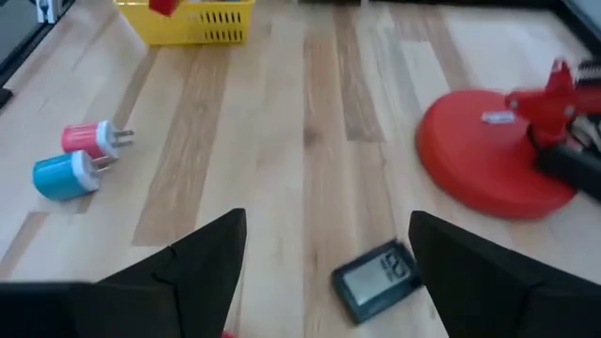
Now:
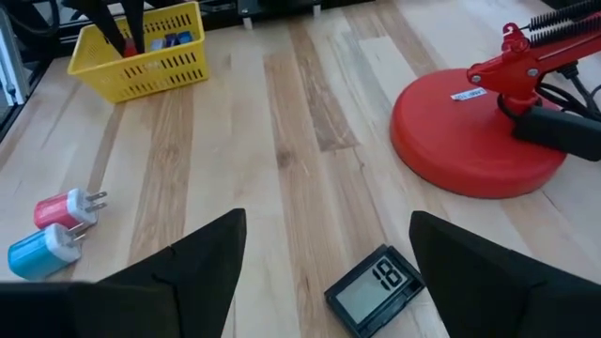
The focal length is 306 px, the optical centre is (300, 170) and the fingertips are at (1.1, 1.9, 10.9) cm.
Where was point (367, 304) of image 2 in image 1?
[370, 289]
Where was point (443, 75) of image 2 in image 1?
[478, 94]
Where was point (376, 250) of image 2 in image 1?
[386, 242]
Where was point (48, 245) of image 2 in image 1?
[73, 170]
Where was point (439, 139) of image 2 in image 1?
[462, 153]
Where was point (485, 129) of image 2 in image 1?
[508, 153]
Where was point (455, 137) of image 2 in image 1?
[479, 155]
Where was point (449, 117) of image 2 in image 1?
[475, 136]
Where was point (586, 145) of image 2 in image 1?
[598, 188]
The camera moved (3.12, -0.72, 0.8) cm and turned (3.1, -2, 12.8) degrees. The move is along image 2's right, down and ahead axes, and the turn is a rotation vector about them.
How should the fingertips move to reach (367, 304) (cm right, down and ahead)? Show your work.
Same point in image 1: (370, 289)
Lens distortion: small
With the camera's turn undone = (370, 289) rotated by (-3.1, 2, -12.8) degrees = (410, 289)
Disparity in x = 410 - 367 = 43 px
Pixels from centre = 410 - 300 = 110 px
Depth = (focal length · move right - pixels from centre · move ahead) / disparity = (306 · 3.12 - 110 · 0.8) / 43 = (954.72 - 88) / 43 = 866.72 / 43 = 20.2 cm
Right of the camera = (x - centre x) · depth / focal length = (367 - 300) · 20.2 / 306 = 4.4 cm
Down from the camera = (y - centre y) · depth / focal length = (304 - 170) · 20.2 / 306 = 8.8 cm
Offset = (right, down, depth) - fingertips = (4.4, 8.8, 20.2) - (1.1, 1.9, 10.9) = (3.3, 6.9, 9.3) cm
Between the fingers? no
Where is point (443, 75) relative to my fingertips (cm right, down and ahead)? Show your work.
Same point in image 1: (478, 94)
Lens distortion: small
With the camera's turn undone = (478, 94) rotated by (-3.1, 2, -12.8) degrees = (470, 71)
Disparity in x = 470 - 443 = 27 px
Pixels from centre = 470 - 300 = 170 px
Depth = (focal length · move right - pixels from centre · move ahead) / disparity = (306 · 3.12 - 170 · 0.8) / 27 = (954.72 - 136) / 27 = 818.72 / 27 = 30.3 cm
Right of the camera ≈ 14.3 cm
Down from the camera ≈ -9.5 cm
Offset = (right, down, depth) - fingertips = (14.3, -9.5, 30.3) - (1.1, 1.9, 10.9) = (13.2, -11.4, 19.4) cm
Between the fingers? no
